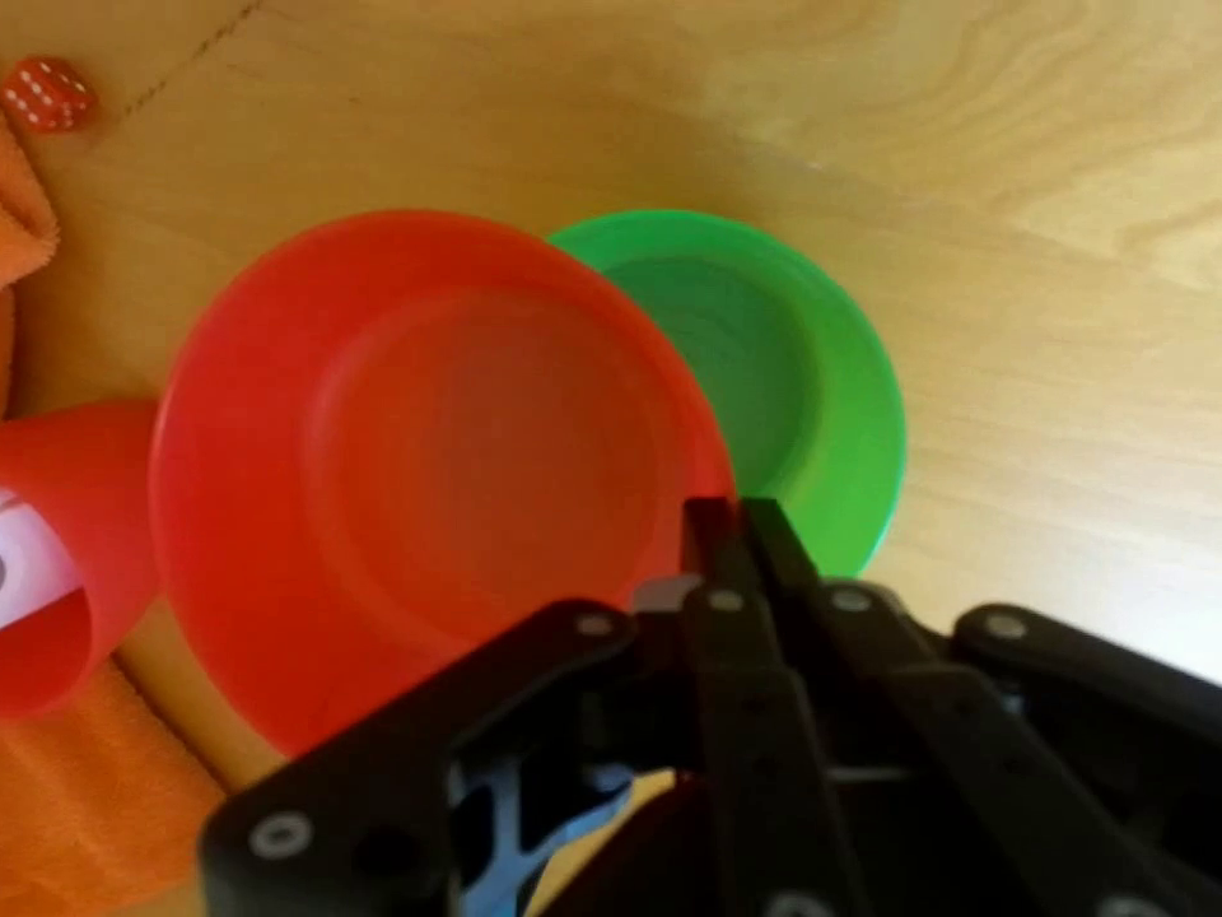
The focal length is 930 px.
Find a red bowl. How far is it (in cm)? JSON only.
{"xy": [489, 446], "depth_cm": 21.3}
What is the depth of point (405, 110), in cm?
26.0
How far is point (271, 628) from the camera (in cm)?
20.4
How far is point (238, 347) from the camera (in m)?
0.186
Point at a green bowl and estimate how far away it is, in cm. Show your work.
Position in the image: (866, 433)
Edge pixels: (657, 211), (890, 521)
Size in pixels = √((890 - 657)² + (521 - 211)²) = 388 px
Physical size ≈ 9.7 cm
Depth = focal length · physical size / size in pixels = 930 · 9.7 / 388 = 23.2 cm
